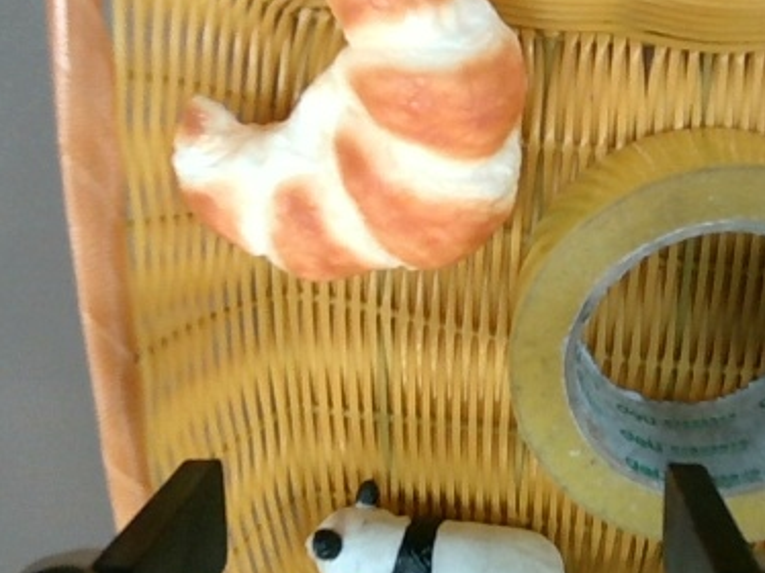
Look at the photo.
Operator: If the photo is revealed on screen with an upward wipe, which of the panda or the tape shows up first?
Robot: the panda
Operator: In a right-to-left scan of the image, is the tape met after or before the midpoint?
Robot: before
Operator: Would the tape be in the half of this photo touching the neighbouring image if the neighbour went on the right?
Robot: yes
